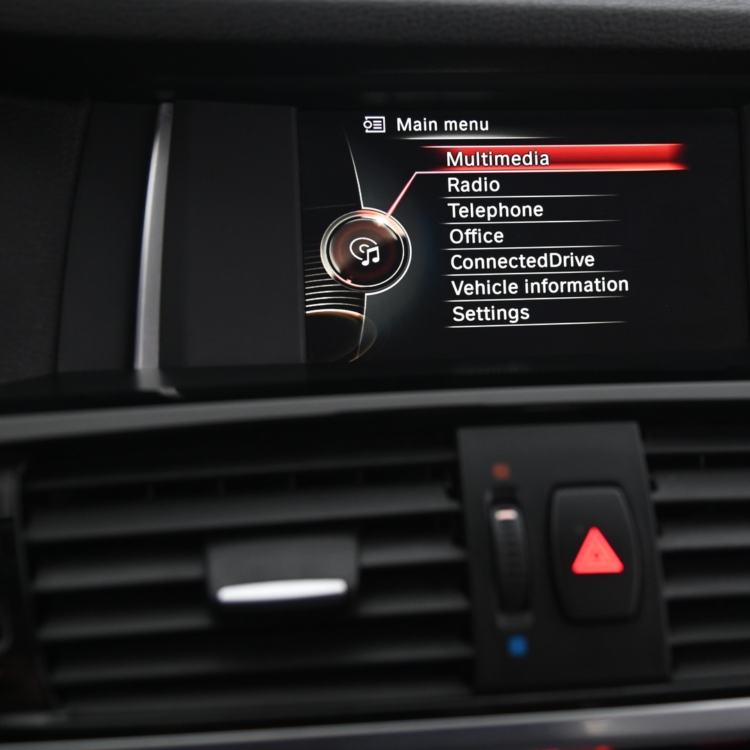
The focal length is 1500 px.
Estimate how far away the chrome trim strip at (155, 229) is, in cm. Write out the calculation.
Edges: (160, 104), (145, 388)
True span ≈ 8.7 cm
Span in the image = √((160 - 145)² + (388 - 104)²) = 284 px
Distance from the camera = focal length × true span / span in the image = 1500 × 8.7 / 284 = 46.0 cm
